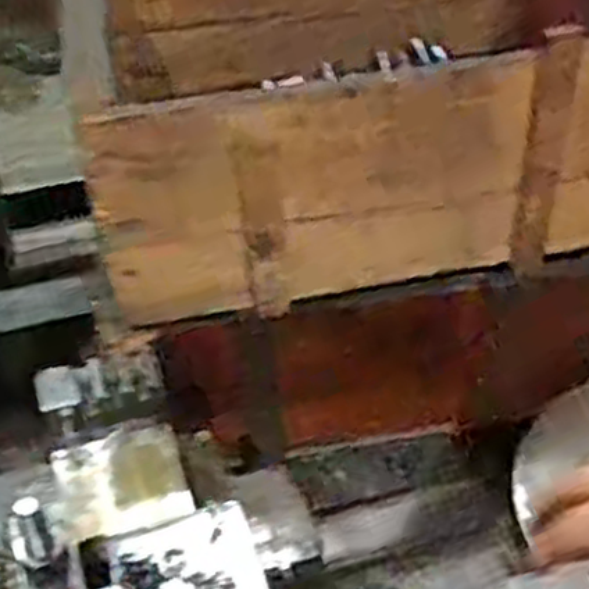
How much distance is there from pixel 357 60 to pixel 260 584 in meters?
0.444

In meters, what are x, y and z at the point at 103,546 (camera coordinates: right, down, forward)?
(-0.091, 0.120, 0.480)

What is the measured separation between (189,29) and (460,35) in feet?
0.677

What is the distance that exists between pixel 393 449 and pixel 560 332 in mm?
156

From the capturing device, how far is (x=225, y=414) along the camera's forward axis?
0.692 m

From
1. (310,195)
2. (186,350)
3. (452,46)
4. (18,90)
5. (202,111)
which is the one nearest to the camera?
(202,111)

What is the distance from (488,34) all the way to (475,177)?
0.697 ft

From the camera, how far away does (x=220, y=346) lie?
681 millimetres

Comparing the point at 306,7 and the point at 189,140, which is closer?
the point at 189,140

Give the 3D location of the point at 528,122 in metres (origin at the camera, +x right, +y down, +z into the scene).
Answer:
(0.137, -0.100, 0.575)

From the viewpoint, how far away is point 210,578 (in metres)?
0.469

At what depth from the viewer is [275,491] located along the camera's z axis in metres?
0.563

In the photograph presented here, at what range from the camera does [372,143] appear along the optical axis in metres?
0.562

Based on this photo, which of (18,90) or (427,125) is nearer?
(427,125)

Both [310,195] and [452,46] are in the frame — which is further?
[452,46]

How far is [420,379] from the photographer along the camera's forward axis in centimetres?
74.7

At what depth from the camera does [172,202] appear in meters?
0.563

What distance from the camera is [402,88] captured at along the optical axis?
1.797 feet

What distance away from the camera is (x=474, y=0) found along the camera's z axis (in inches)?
29.12

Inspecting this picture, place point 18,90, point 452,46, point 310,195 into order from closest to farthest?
1. point 310,195
2. point 452,46
3. point 18,90

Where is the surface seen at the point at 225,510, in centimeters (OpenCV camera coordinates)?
(-3.4, 10.7, 49.5)

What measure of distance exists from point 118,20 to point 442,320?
0.315 metres

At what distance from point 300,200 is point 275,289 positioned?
62 mm
